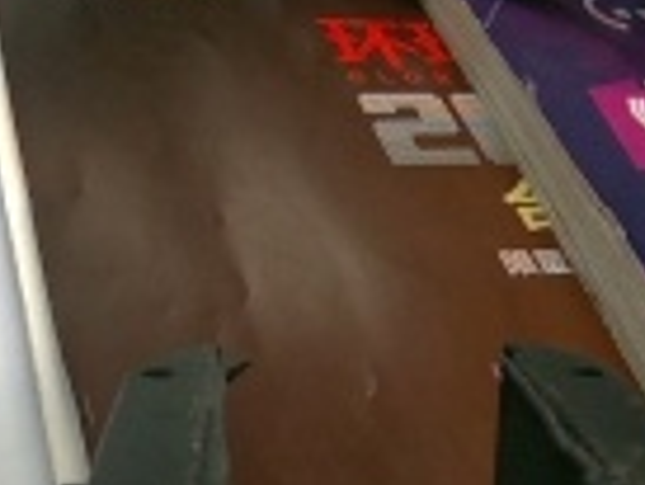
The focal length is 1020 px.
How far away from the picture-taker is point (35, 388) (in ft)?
0.465

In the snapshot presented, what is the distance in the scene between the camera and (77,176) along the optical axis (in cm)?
16.8

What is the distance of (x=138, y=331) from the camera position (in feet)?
0.481

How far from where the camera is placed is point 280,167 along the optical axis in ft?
0.600

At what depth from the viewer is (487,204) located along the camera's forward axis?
0.614 feet

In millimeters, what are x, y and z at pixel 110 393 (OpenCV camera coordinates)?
(-29, 21, 136)

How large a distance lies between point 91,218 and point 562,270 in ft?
0.263

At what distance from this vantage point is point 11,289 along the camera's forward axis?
15.5cm

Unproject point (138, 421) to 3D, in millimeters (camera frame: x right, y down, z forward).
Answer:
(-16, 15, 85)

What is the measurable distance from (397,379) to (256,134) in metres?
0.059

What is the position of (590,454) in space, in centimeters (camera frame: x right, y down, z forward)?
(2.1, 1.7, 8.1)

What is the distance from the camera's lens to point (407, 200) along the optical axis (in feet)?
0.603

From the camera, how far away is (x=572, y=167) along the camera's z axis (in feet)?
0.601

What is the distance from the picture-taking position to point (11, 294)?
0.154m
